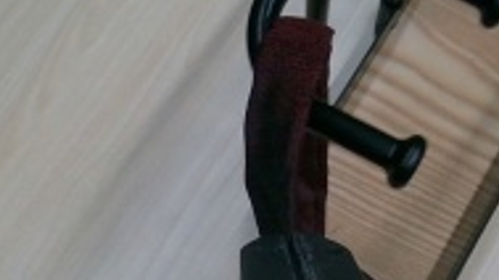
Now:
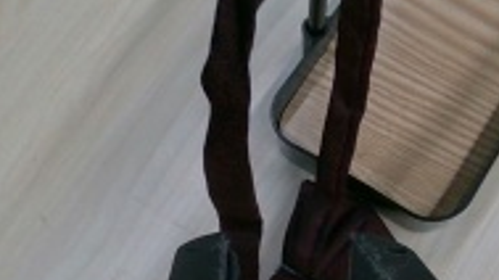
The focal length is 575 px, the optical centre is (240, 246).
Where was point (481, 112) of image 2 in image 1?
[457, 206]
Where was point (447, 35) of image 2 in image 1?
[424, 137]
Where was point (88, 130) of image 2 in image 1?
[102, 224]
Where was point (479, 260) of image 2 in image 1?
out of view
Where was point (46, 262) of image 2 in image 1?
out of view
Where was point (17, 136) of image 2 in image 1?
[37, 229]
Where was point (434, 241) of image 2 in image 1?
out of view
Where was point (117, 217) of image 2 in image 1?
out of view
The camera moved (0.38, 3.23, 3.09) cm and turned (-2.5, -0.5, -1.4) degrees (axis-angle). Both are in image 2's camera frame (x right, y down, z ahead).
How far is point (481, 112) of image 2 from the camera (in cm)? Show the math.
Match in image 1: (457, 206)
Lens distortion: small
Without the rotation = (457, 206) rotated by (2.5, 0.5, 1.4) degrees = (465, 186)
Shift in y = 186 - 112 = 74 px
Pixels from centre = 186 - 246 = -60 px
Depth = (focal length × move down - pixels from centre × move ahead) / shift = (575 × 3.23 - (-60) × 3.09) / 74 = (1857.25 - (-185.4)) / 74 = 2042.65 / 74 = 27.6 cm
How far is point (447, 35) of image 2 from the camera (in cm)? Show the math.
Match in image 1: (424, 137)
Lens distortion: small
Without the rotation = (424, 137) rotated by (2.5, 0.5, 1.4) degrees = (434, 115)
Shift in y = 115 - 35 = 80 px
Pixels from centre = 115 - 246 = -131 px
Depth = (focal length × move down - pixels from centre × move ahead) / shift = (575 × 3.23 - (-131) × 3.09) / 80 = (1857.25 - (-404.79)) / 80 = 2262.04 / 80 = 28.3 cm
